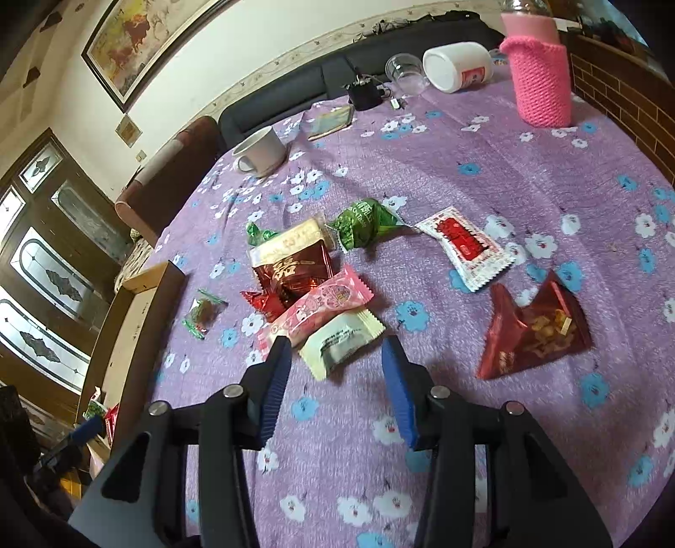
Question: which is nearer, the pink packet near x=322, y=305 or the dark red foil packet near x=291, y=263
Answer: the pink packet

Question: Of the cream packet near x=341, y=344 and the purple flowered tablecloth near x=484, y=177, which sits deeper in the scene?
Answer: the purple flowered tablecloth

Question: Along the viewing direction, how far away is the white mug near x=259, y=152?
Answer: 36.7 cm

Question: What's farther from the viewpoint: the dark red triangular pouch near x=533, y=331 or the red panel near x=464, y=249?
Answer: the red panel

Question: open gripper how much for the cream packet near x=341, y=344?
Answer: 2.6 cm

